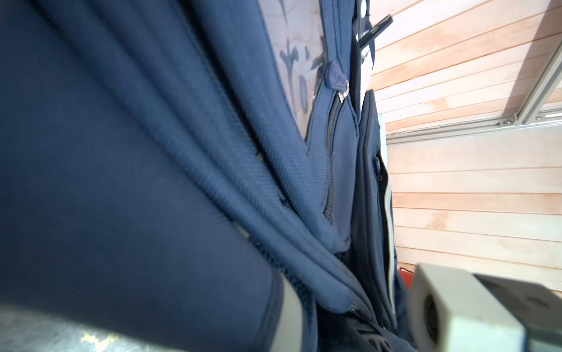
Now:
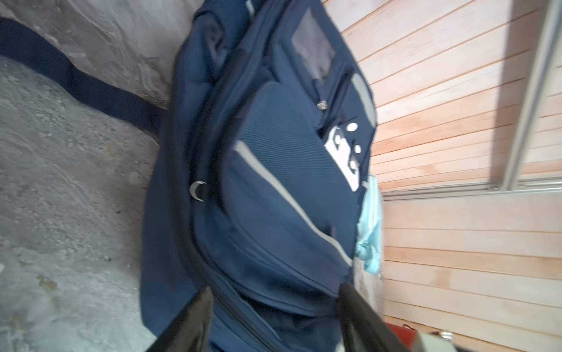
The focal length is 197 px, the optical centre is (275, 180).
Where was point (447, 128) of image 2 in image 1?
[475, 44]
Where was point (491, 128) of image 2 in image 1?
[529, 42]
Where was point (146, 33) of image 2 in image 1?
out of view
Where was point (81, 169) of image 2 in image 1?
out of view
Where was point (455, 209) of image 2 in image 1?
[459, 149]
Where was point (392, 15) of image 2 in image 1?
out of view
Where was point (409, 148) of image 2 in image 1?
[421, 77]
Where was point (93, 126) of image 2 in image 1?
out of view
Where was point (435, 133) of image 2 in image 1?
[458, 53]
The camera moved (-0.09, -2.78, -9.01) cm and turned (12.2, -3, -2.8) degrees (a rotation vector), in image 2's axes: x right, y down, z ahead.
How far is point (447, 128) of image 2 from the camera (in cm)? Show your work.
In image 1: (475, 44)
Lens distortion: small, but non-square pixels can throw off triangulation
Estimated depth ≈ 56.1 cm
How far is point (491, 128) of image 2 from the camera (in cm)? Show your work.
In image 1: (529, 42)
Lens distortion: small, but non-square pixels can throw off triangulation
Estimated depth ≈ 53.4 cm
